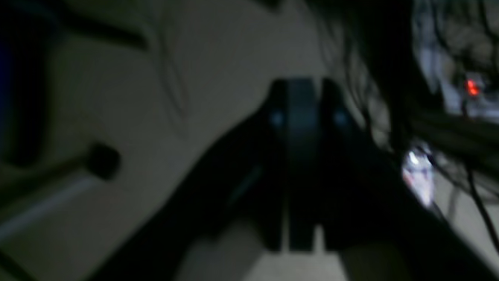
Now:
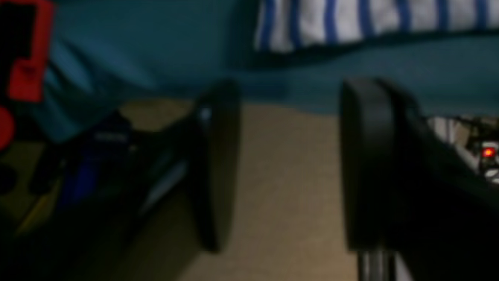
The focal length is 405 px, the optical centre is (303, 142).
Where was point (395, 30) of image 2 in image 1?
out of view
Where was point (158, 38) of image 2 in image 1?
out of view
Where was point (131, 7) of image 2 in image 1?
out of view
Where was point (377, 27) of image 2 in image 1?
out of view
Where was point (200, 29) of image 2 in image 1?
out of view
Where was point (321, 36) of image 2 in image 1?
out of view
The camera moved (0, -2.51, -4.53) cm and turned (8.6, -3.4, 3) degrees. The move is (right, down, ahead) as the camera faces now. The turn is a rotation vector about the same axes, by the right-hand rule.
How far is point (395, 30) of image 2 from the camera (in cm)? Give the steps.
In image 1: out of view, so can't triangulate
Depth ~ 19.0 cm
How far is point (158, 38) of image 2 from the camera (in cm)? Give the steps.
In image 1: out of view, so can't triangulate
Depth ~ 21.2 cm
